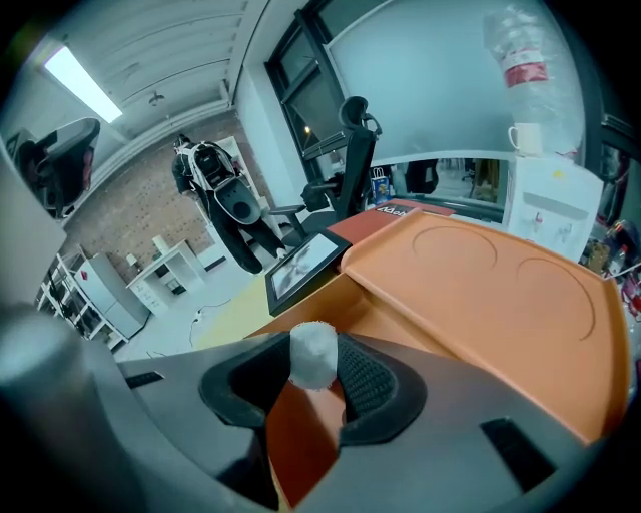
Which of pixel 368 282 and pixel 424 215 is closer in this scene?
pixel 368 282

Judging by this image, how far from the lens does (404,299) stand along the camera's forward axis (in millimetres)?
100

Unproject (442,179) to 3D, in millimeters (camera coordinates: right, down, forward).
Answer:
(989, -617, 919)

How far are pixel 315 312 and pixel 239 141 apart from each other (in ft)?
10.517

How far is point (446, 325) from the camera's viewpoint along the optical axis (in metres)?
0.073

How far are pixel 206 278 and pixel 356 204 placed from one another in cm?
266.5

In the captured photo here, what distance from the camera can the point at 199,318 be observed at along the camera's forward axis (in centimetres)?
146.9

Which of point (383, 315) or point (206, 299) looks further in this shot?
point (206, 299)

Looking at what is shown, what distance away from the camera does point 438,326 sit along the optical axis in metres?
0.075

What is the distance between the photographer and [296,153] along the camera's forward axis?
1.782 m

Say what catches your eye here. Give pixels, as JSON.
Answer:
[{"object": "orange box", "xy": [481, 292]}]

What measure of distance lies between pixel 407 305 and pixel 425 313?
0.014 m

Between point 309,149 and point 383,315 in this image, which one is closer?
point 383,315

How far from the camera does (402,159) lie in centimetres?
99.6

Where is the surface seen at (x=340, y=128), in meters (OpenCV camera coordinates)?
(0.239, -1.371, 1.312)

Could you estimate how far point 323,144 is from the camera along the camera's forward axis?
1.447m

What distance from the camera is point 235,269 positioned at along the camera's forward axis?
2.170 meters

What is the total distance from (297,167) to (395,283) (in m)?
2.164
